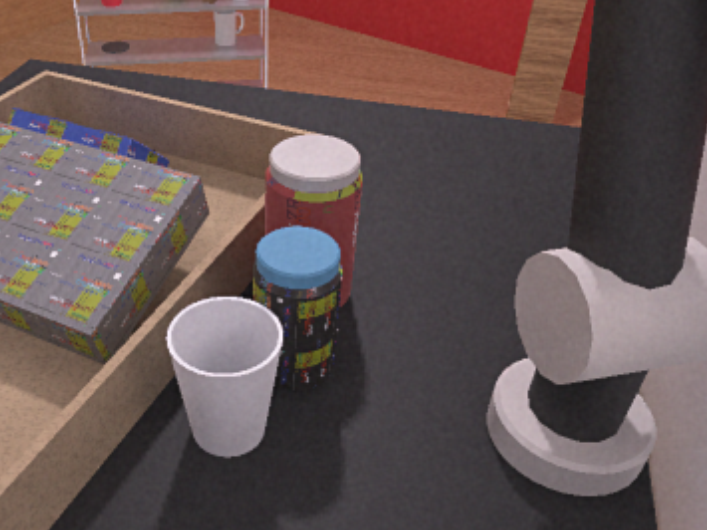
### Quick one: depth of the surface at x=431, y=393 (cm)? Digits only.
62.9

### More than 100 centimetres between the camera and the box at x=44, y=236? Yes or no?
no

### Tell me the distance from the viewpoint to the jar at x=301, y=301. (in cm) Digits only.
54.7

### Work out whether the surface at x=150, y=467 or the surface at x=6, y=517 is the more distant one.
surface at x=150, y=467

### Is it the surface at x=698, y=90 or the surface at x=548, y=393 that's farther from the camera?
surface at x=548, y=393

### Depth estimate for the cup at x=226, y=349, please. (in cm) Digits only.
56.8

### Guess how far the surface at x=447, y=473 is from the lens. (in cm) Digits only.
56.5

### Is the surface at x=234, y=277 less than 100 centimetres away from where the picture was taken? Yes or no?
yes

